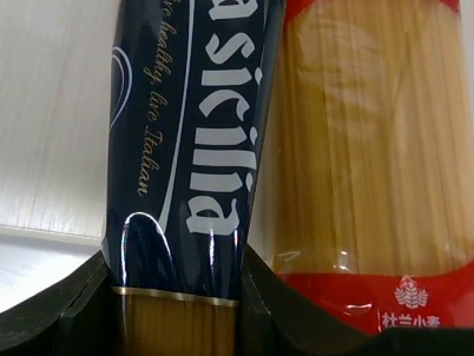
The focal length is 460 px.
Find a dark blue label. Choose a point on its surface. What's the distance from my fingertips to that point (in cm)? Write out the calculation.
Where the fingertips would meet: pixel (178, 249), depth ≈ 14.9 cm
Dark blue label: pixel (186, 146), depth ≈ 10.5 cm
Forward = object depth - fingertip depth = 10.5 - 14.9 = -4.4 cm
Right of the fingertips ≈ 0.4 cm
Down from the fingertips ≈ -2.9 cm
Straight-line distance = sqrt(forward^2 + right^2 + down^2) = sqrt((-4.4)^2 + 0.4^2 + (-2.9)^2) = 5.3 cm
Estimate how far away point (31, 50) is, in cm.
18.7
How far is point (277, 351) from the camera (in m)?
0.06
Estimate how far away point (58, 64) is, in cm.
18.6
